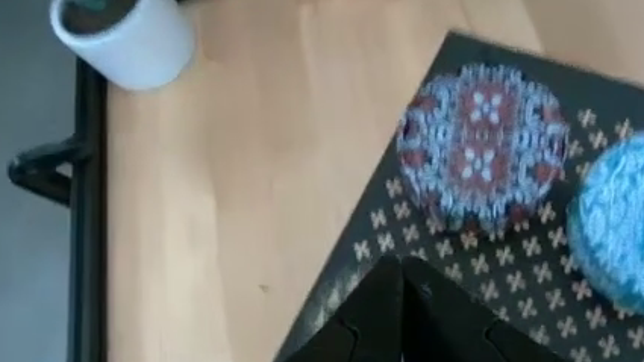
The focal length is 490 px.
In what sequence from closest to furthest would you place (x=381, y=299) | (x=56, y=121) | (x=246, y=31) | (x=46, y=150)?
(x=381, y=299) < (x=46, y=150) < (x=246, y=31) < (x=56, y=121)

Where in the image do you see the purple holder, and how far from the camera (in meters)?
(484, 143), 0.174 meters

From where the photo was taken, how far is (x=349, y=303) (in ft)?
0.261

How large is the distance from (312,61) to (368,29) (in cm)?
5.6

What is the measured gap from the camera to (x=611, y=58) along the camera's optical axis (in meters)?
0.357

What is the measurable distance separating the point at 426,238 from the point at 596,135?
8.7cm

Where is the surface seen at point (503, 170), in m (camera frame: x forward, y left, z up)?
(0.169, -0.064, 0.004)

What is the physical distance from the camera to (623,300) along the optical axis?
0.522ft

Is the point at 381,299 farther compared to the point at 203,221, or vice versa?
the point at 203,221

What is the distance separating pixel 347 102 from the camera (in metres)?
0.405

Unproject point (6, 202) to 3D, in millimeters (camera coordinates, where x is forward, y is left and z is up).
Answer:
(1569, 974, -67)

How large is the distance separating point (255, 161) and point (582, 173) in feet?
0.863

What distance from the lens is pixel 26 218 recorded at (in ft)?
5.003

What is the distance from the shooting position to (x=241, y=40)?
1.504 ft

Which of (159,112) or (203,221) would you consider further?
(159,112)

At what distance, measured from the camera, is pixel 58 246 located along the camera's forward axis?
1450mm

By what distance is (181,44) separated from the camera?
0.449 metres

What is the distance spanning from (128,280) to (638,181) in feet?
1.183
